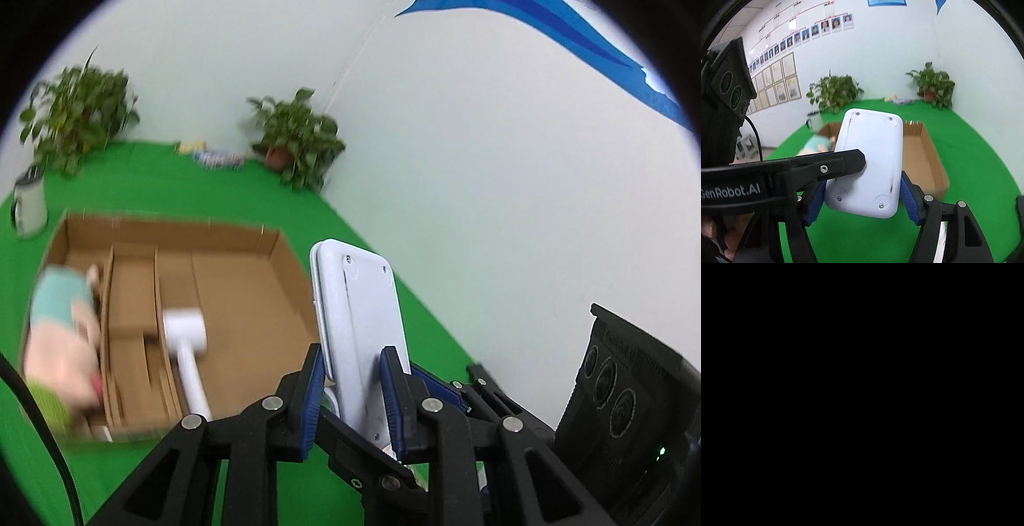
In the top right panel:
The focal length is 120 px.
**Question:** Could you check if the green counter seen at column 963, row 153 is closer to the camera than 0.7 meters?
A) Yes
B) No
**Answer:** A

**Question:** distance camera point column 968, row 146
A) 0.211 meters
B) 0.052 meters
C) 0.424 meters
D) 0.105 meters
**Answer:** C

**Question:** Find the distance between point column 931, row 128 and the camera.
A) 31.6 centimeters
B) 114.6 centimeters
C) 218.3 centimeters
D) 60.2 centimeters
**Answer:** D

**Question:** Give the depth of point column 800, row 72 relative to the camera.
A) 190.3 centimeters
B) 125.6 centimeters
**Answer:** B

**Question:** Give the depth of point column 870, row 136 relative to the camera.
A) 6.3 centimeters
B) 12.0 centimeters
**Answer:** B

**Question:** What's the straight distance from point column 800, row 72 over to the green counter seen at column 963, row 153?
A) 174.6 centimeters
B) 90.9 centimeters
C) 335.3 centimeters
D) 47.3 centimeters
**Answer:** A

